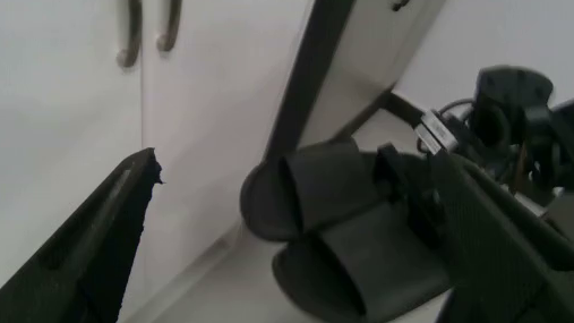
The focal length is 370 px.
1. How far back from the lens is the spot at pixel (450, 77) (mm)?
Roughly 1278 millimetres.
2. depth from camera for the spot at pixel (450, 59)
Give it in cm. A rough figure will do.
Depth: 125 centimetres.
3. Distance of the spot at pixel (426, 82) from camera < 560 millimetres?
No.
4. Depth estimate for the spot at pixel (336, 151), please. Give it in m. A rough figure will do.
Approximately 0.40 metres.
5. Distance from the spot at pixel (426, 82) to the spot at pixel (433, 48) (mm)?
Best guess: 119 millimetres.
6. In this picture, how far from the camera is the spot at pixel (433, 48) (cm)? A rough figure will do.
126 centimetres.
